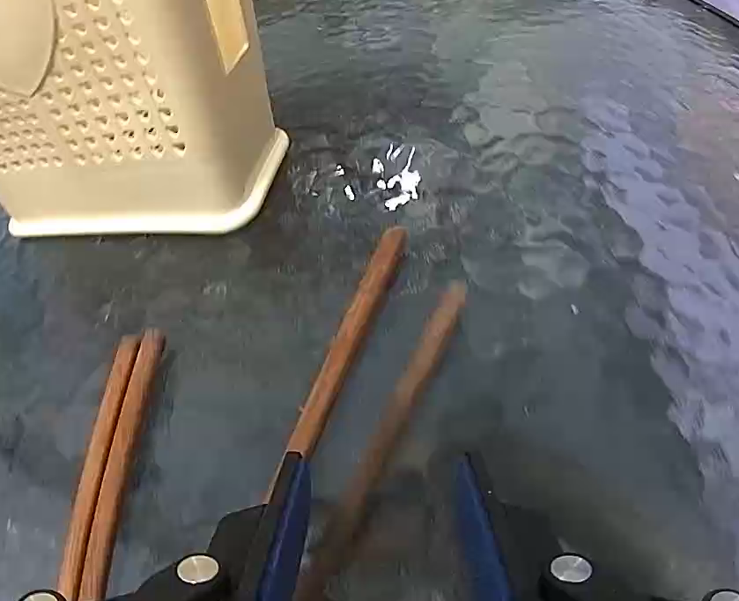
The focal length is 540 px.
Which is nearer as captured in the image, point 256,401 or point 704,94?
point 256,401

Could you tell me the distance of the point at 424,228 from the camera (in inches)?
7.33

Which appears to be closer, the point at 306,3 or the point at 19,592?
the point at 19,592

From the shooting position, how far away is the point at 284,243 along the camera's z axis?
18.9cm

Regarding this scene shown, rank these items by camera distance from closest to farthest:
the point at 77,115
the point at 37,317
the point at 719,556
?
the point at 719,556
the point at 77,115
the point at 37,317

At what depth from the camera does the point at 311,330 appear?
16.4cm

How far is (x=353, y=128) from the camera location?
9.06 inches

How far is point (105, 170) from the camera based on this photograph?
0.590 ft

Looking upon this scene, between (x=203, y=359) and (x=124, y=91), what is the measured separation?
0.089 metres

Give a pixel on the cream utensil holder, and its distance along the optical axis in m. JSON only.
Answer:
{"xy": [64, 49], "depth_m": 0.137}

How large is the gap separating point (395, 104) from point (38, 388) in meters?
0.191

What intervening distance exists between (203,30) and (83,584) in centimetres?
15.9

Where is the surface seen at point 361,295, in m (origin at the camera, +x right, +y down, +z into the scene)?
(-0.002, -0.002, 0.168)

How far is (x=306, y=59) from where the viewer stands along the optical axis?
0.927 feet

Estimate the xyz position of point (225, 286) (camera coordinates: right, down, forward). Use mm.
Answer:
(-48, -5, 179)

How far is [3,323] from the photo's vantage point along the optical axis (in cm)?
18.3

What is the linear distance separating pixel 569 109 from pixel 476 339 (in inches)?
5.41

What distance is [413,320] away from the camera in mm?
163
